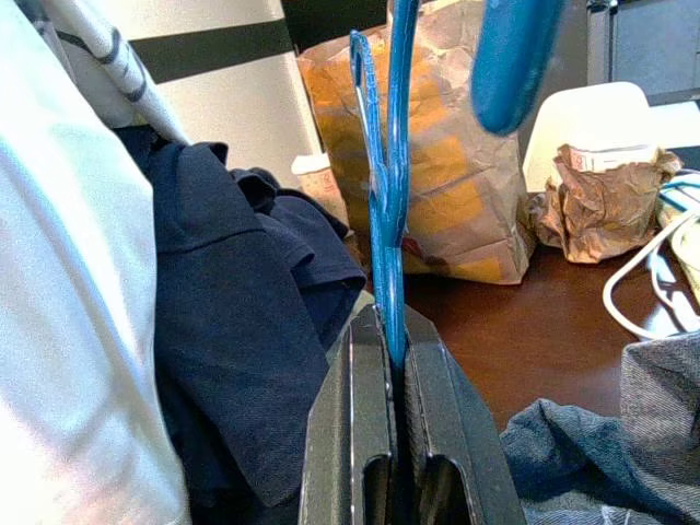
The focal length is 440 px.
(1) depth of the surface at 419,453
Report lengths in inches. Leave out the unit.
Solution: 2.6
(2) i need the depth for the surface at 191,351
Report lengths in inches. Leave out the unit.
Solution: 10.0
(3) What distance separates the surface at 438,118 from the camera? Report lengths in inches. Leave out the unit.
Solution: 15.1
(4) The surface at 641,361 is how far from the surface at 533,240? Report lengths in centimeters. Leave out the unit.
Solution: 32.0
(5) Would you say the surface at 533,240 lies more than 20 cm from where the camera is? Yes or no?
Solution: yes
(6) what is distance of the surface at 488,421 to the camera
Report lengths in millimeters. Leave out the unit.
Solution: 73
